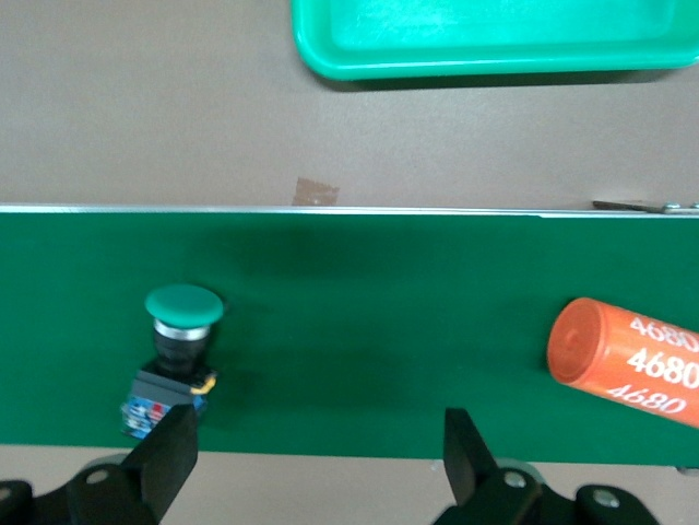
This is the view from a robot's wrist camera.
1. camera frame (x right, y down, z forward): where is the green button relative to the fingertip point, in mm?
(-79, -37, 63)
